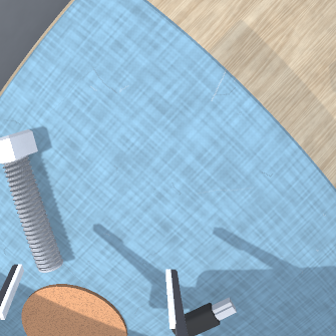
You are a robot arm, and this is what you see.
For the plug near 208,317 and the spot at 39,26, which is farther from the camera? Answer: spot at 39,26
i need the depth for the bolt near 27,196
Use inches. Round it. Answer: 8
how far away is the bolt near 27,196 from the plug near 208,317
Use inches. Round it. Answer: 6
